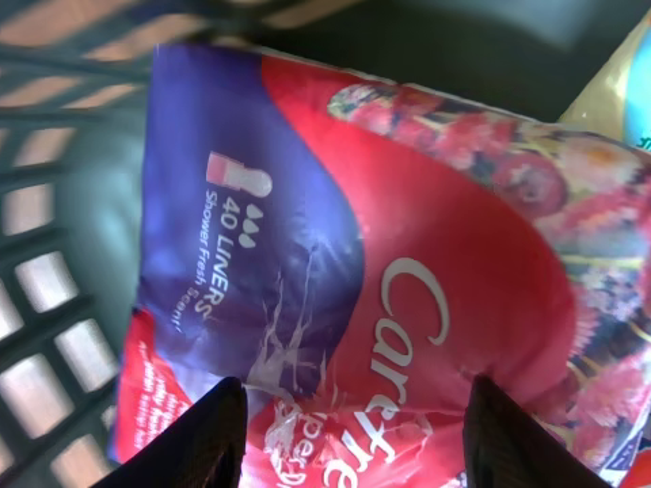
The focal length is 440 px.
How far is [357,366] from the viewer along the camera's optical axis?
9.3 centimetres

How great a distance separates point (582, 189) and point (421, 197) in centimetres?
2.9

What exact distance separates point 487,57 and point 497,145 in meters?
0.065

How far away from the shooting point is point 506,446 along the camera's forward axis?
0.064 meters

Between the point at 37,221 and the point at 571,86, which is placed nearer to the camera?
the point at 571,86

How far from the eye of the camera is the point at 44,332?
0.546 ft

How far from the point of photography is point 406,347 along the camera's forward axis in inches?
3.54

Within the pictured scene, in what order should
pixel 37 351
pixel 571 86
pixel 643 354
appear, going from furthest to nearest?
pixel 37 351
pixel 571 86
pixel 643 354

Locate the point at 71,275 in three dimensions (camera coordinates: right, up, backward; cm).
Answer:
(-10.0, -1.3, -17.9)

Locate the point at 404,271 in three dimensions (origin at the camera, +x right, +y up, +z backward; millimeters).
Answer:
(16, -6, -88)

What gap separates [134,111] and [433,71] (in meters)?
0.101

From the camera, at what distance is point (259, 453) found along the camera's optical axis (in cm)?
9.6

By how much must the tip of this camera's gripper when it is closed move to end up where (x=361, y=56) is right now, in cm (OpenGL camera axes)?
(0.7, 9.1, -3.9)

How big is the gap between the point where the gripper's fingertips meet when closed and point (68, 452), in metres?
0.128

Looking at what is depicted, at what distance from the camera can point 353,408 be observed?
0.305 ft

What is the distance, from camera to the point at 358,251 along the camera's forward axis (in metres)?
0.091

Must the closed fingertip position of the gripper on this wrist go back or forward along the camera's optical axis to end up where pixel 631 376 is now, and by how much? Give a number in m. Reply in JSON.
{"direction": "back", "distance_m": 0.020}

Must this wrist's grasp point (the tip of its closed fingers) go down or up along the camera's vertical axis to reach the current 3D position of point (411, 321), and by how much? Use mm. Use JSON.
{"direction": "up", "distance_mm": 18}

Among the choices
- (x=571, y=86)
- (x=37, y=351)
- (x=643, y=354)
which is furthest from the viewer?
(x=37, y=351)

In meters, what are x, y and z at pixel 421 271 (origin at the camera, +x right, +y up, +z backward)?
(0.019, -0.006, -0.087)

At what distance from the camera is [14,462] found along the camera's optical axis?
0.150 metres

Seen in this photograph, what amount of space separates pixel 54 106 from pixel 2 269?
6.4 cm

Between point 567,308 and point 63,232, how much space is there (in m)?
0.176

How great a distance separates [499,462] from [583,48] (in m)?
0.120

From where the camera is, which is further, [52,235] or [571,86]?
[52,235]

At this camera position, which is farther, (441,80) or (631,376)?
(441,80)

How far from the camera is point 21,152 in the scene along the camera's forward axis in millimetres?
144
